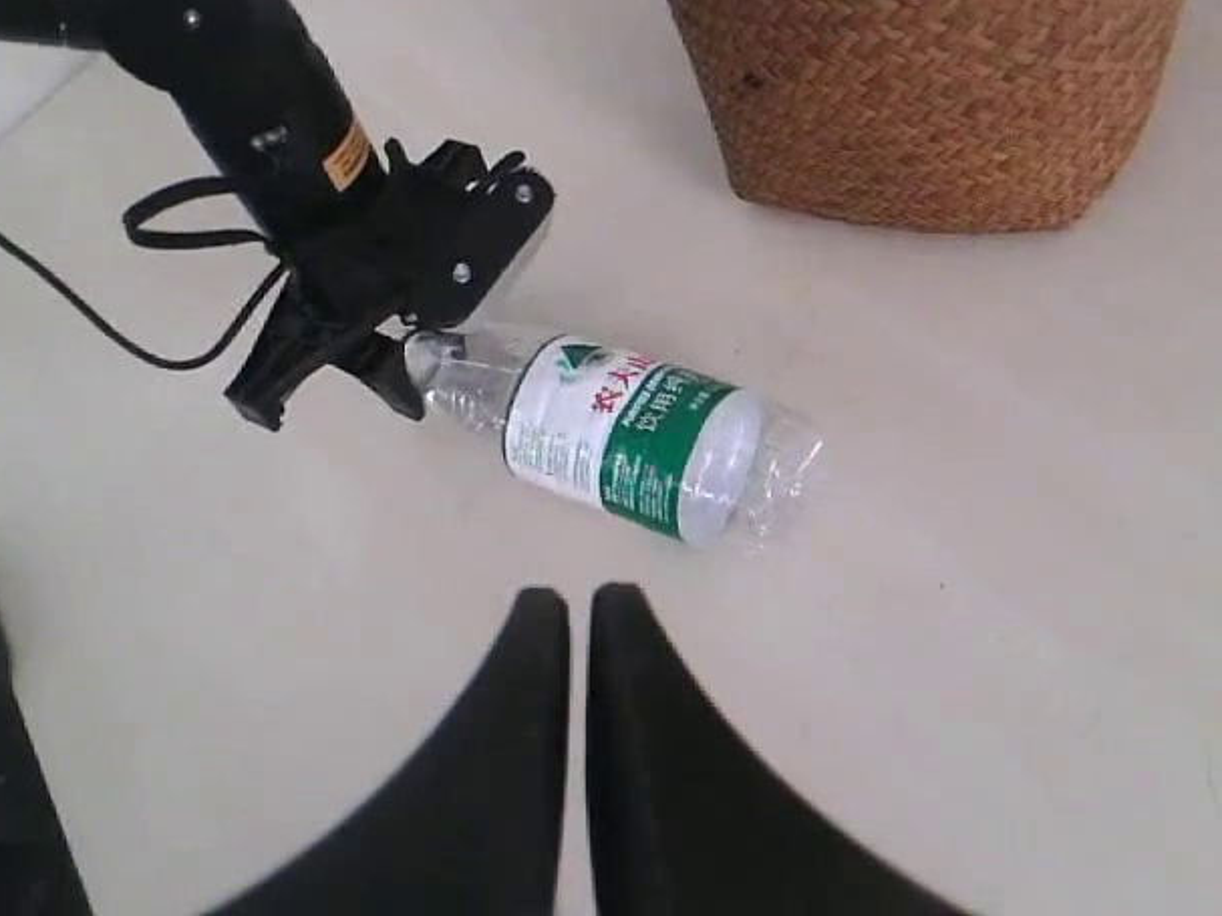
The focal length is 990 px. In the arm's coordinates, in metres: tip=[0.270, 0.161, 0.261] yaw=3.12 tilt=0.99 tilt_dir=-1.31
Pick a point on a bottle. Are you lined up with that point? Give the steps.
Bottle: pixel (669, 447)
Spot straight below the gripper: (877, 901)
Error right in the picture ≈ -0.045 m
Error up in the picture ≈ 0.148 m
Picture right, in the arm's axes = (cos(yaw), sin(yaw)) = (cos(3.12), sin(3.12)) = (-1.000, 0.022)
Picture up, in the arm's axes = (-sin(yaw), cos(yaw)) = (-0.022, -1.000)
Move = error right × picture right + error up × picture up = -0.045 × (-1.000, 0.022) + 0.148 × (-0.022, -1.000) = (0.042, -0.149) m
New position = tip + move = (0.270, 0.161) + (0.042, -0.149) = (0.312, 0.012) m
Length of the move = √(0.042² + (-0.149)²) = 0.155 m
Lined up (within 0.02 m)? 0.155 ≥ 0.02, so no
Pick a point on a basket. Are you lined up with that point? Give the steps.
Basket: pixel (914, 89)
Spot straight below the gripper: (877, 901)
Error right in the picture ≈ 0.066 m
Error up in the picture ≈ 0.259 m
Picture right, in the arm's axes = (cos(yaw), sin(yaw)) = (cos(3.12), sin(3.12)) = (-1.000, 0.022)
Picture up, in the arm's axes = (-sin(yaw), cos(yaw)) = (-0.022, -1.000)
Move = error right × picture right + error up × picture up = 0.066 × (-1.000, 0.022) + 0.259 × (-0.022, -1.000) = (-0.072, -0.258) m
New position = tip + move = (0.270, 0.161) + (-0.072, -0.258) = (0.198, -0.097) m
Length of the move = √((-0.072)² + (-0.258)²) = 0.268 m
Lined up (within 0.02 m)? 0.268 ≥ 0.02, so no
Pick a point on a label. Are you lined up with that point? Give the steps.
Label: pixel (606, 423)
Spot straight below the gripper: (877, 901)
Error right in the picture ≈ -0.070 m
Error up in the picture ≈ 0.163 m
Picture right, in the arm's axes = (cos(yaw), sin(yaw)) = (cos(3.12), sin(3.12)) = (-1.000, 0.022)
Picture up, in the arm's axes = (-sin(yaw), cos(yaw)) = (-0.022, -1.000)
Move = error right × picture right + error up × picture up = -0.070 × (-1.000, 0.022) + 0.163 × (-0.022, -1.000) = (0.066, -0.165) m
New position = tip + move = (0.270, 0.161) + (0.066, -0.165) = (0.336, -0.004) m
Length of the move = √(0.066² + (-0.165)²) = 0.178 m
Lined up (within 0.02 m)? 0.178 ≥ 0.02, so no
